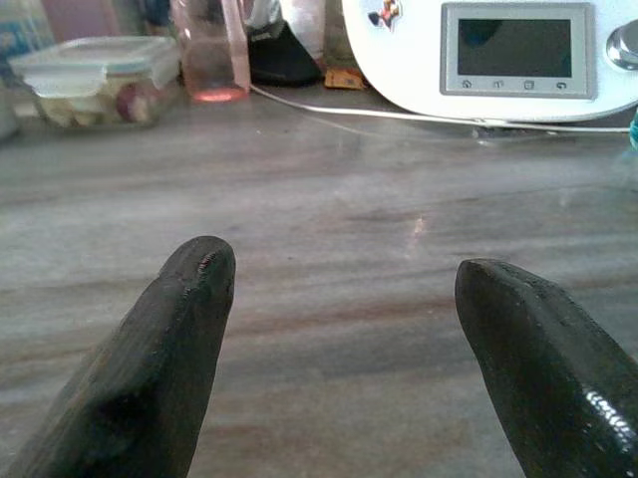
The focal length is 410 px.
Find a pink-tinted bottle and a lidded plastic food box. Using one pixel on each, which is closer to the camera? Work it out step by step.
Pink-tinted bottle: at (210, 51), depth: about 44.0 cm
Lidded plastic food box: at (95, 79), depth: about 32.8 cm
Compare the depths: 32.8 < 44.0
Answer: lidded plastic food box
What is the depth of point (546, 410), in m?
0.065
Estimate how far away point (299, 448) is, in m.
0.115
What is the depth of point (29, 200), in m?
0.240
